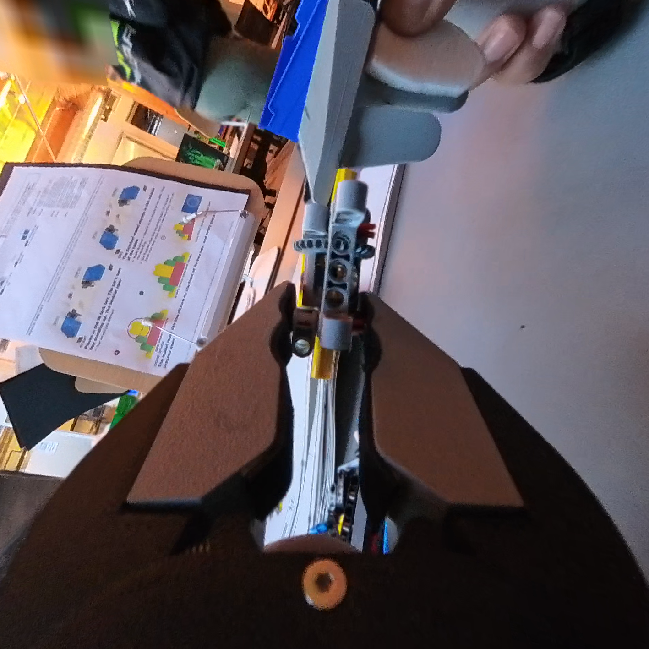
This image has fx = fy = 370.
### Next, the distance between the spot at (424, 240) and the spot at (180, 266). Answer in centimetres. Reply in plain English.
Measured point to point, the spot at (424, 240) and the spot at (180, 266) are 37.9 centimeters apart.

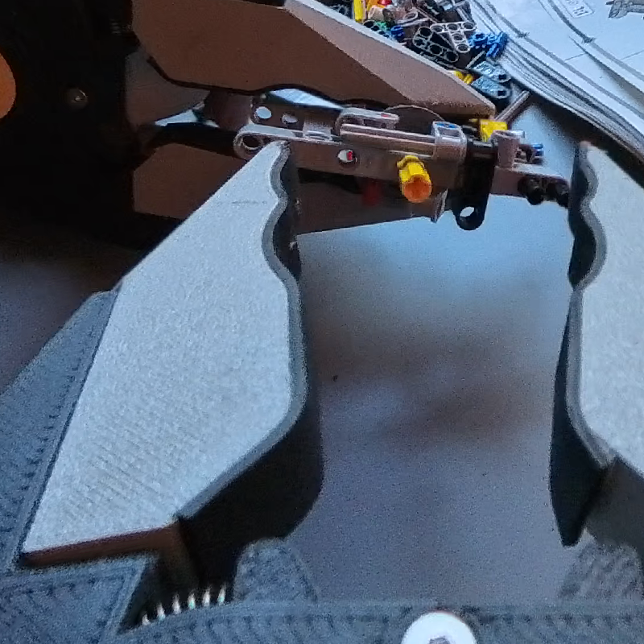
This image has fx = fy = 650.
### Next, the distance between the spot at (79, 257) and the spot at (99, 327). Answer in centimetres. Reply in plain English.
Measured point to point, the spot at (79, 257) and the spot at (99, 327) are 21.3 centimeters apart.

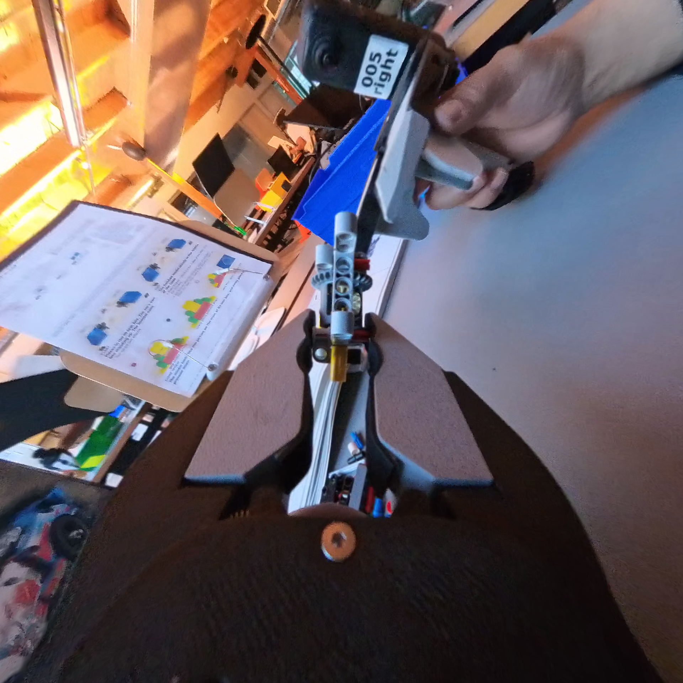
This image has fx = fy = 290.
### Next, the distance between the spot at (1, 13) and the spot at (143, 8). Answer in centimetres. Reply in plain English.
Measured point to point, the spot at (1, 13) and the spot at (143, 8) are 153.4 centimeters apart.

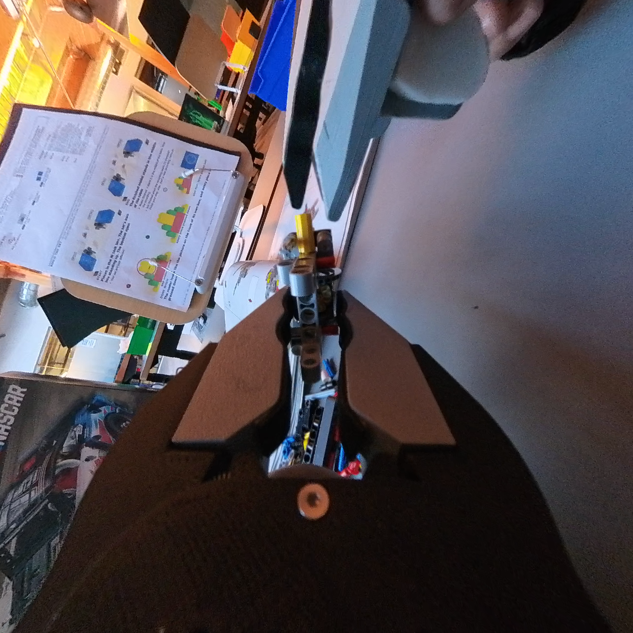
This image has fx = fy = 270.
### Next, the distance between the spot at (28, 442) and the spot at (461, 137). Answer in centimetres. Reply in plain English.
Measured point to point, the spot at (28, 442) and the spot at (461, 137) are 57.1 centimeters apart.

